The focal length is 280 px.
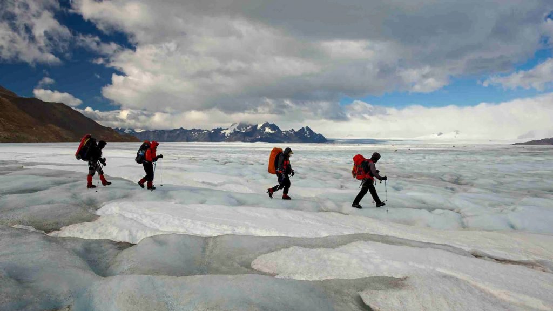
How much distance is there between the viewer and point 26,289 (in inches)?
139

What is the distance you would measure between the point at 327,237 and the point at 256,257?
197 cm

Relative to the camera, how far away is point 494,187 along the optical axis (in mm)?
14211

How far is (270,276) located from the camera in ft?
15.0

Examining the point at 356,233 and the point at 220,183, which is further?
the point at 220,183

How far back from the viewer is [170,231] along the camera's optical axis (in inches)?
271

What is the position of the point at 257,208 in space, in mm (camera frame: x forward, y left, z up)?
(9164, 608, -1720)

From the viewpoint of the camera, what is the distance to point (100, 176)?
1121 centimetres

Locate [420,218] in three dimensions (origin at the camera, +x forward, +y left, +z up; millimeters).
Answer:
(8688, -4456, -1948)

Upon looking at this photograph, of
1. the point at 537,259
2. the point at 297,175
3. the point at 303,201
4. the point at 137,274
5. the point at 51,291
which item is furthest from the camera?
the point at 297,175

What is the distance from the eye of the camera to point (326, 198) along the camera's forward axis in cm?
1146

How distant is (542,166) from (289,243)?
96.8 feet

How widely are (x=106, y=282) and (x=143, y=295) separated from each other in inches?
28.4

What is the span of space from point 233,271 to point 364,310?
2209 millimetres

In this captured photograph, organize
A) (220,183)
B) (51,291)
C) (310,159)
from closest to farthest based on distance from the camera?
(51,291) < (220,183) < (310,159)

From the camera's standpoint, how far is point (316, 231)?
701 cm

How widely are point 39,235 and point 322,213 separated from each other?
23.6ft

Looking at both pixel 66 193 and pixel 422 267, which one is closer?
pixel 422 267

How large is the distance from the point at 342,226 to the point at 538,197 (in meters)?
9.44

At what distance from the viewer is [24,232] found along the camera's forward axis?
18.6 feet

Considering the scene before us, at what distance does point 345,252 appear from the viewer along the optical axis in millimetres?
5750

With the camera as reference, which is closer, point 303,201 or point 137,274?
point 137,274

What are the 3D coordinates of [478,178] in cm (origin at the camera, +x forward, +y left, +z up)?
(1739, -1250, -146)
